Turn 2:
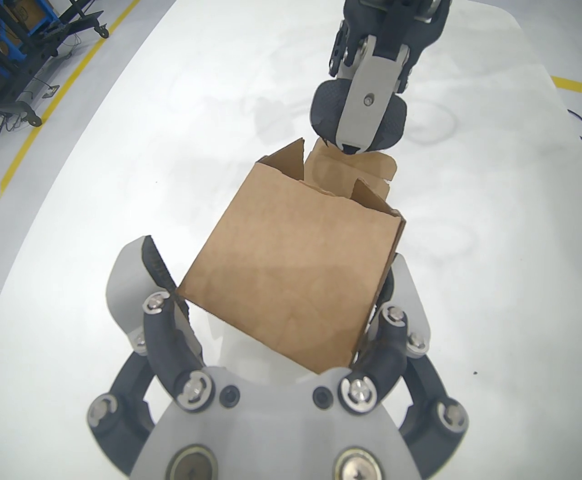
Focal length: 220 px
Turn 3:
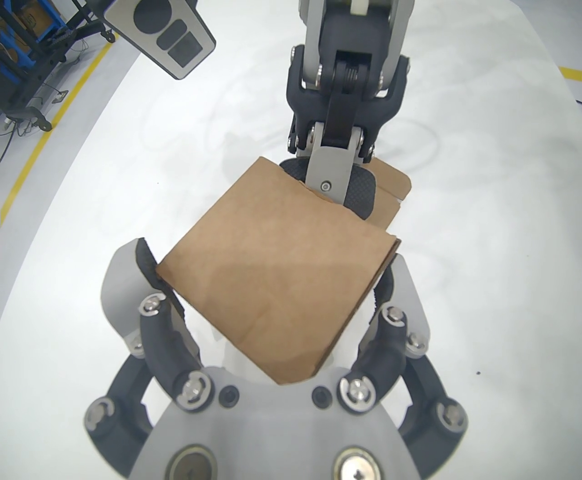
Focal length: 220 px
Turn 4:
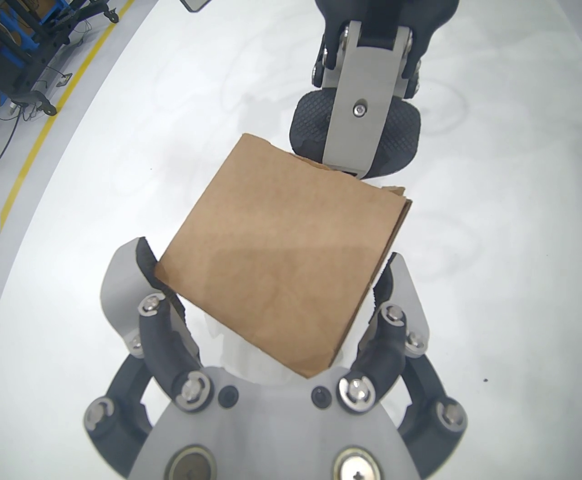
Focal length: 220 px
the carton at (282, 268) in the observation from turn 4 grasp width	7.8 cm
